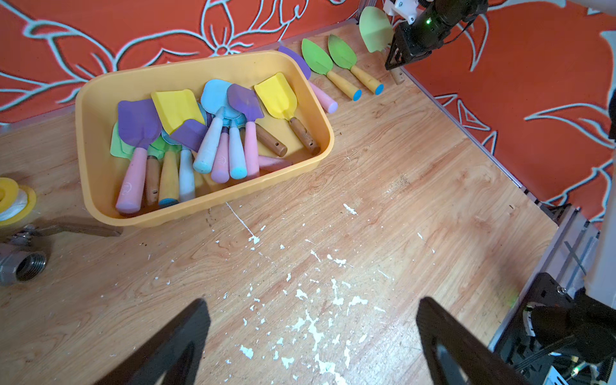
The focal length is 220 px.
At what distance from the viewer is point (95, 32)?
353 mm

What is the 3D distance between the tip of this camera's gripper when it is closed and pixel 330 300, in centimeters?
26.6

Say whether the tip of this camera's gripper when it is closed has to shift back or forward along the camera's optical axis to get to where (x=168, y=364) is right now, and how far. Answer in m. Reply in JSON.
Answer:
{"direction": "back", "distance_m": 0.023}

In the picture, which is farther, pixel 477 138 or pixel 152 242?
pixel 477 138

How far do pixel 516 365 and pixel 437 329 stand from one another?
0.434m

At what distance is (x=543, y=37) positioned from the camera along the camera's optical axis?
42.6 cm

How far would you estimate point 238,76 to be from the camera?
16.48 inches

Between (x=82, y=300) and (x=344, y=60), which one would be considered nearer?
(x=82, y=300)

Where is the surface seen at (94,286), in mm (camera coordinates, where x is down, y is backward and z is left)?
(126, -288, 291)

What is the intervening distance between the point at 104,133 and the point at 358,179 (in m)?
0.436

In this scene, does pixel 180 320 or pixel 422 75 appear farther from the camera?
pixel 422 75

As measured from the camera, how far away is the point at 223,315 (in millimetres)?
301

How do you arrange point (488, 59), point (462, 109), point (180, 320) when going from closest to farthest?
point (180, 320) < point (488, 59) < point (462, 109)

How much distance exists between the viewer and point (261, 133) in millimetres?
400

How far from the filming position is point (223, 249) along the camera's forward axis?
1.101 ft

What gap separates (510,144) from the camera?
1.796 ft

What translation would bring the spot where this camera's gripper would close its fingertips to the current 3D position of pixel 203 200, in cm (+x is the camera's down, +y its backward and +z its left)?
(-3.3, -19.5, 14.5)

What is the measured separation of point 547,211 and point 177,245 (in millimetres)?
806

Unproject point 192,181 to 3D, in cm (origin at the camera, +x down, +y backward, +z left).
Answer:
(-0.7, -34.1, 18.8)

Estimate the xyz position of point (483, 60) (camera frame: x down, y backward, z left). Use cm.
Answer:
(-28.2, -51.7, -41.2)

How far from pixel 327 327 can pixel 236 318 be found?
13.1 cm

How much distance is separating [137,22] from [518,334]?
82.0cm

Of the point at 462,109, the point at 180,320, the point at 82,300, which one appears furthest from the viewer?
the point at 462,109

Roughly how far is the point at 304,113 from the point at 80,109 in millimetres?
343

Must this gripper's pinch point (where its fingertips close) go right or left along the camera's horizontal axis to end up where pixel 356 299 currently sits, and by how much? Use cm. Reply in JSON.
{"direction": "right", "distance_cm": 7.1}

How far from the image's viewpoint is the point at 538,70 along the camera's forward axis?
0.451 metres

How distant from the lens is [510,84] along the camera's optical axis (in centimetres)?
49.7
